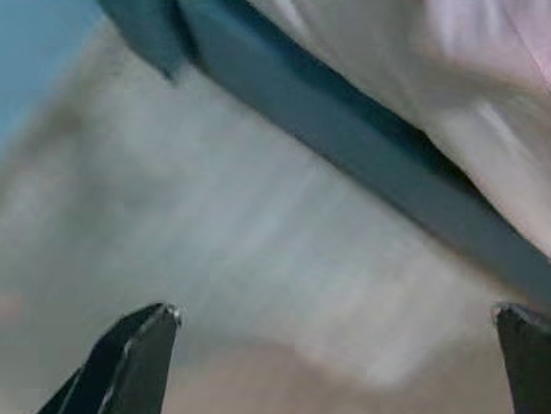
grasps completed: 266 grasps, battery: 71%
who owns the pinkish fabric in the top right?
can't tell from the photo
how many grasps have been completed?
266 grasps
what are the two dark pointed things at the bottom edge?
they look like the tips of the gripper's fingers.
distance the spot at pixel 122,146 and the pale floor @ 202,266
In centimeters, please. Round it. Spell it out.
Nineteen centimetres.
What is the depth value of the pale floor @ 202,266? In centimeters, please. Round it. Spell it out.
Sixty-seven centimetres.
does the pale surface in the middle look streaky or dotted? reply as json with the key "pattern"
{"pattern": "streaky"}
